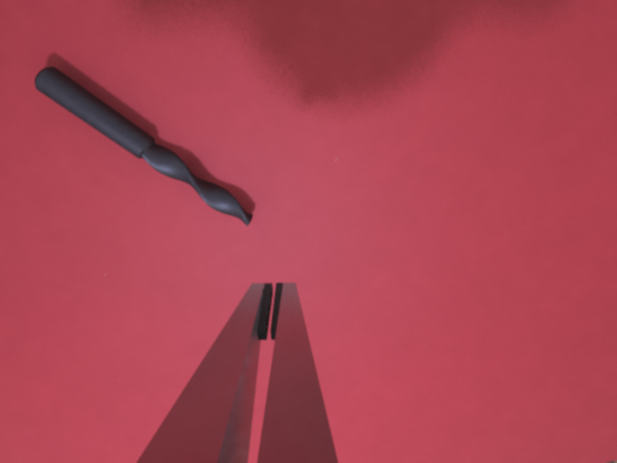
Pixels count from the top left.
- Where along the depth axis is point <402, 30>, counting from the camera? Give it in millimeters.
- Approx. 125mm.
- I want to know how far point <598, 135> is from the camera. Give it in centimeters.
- Approx. 14.8cm.
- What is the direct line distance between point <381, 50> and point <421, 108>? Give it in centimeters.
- Approx. 3.1cm.
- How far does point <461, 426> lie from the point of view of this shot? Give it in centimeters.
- Approx. 27.9cm.
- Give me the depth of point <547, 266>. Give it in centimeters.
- Approx. 18.8cm.
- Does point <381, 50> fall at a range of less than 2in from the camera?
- No.
